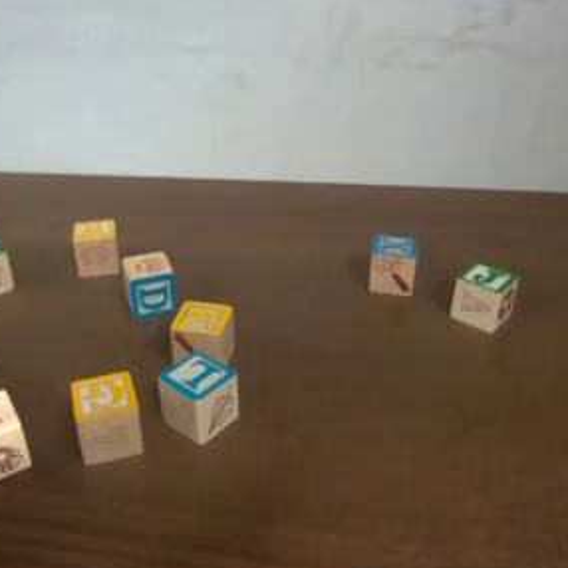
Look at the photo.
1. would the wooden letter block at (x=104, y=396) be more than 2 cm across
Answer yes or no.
Yes
